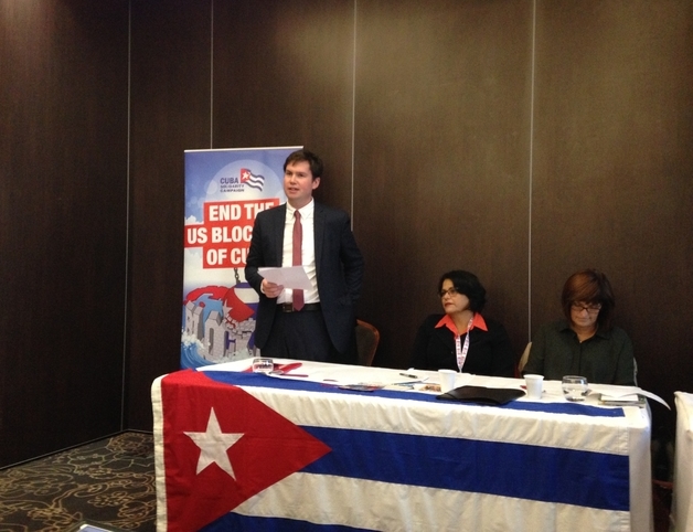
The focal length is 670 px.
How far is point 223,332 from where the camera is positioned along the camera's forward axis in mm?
4016

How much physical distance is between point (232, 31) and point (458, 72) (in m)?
1.53

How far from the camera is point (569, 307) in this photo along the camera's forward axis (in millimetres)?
3049

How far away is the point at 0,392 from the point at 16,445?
332 mm

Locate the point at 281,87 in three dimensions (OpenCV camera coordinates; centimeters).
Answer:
(-40, -111, 417)

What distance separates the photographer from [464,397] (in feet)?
6.91

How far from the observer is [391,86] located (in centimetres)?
390

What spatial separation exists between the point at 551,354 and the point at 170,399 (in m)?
1.70

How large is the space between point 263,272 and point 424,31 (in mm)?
1848

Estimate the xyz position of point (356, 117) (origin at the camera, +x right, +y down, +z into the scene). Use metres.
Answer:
(0.06, -0.88, 3.98)

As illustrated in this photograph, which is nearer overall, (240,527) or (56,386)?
(240,527)

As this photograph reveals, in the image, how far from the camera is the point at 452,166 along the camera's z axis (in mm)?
3758

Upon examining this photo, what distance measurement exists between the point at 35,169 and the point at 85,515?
2.00 meters

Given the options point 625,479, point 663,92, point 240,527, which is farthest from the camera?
point 663,92

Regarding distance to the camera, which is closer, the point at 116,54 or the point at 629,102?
the point at 629,102

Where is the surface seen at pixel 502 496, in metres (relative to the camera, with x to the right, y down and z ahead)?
(0.46, 0.67, 1.96)

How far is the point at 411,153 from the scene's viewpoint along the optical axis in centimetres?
385

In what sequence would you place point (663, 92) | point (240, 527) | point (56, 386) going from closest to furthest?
point (240, 527) < point (663, 92) < point (56, 386)

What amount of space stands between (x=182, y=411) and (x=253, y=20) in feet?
9.03

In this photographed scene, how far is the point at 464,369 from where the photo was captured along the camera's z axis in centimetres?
322

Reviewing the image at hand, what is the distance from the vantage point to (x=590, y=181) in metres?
3.47

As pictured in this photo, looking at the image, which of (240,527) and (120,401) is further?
(120,401)

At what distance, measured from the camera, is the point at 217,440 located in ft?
7.88
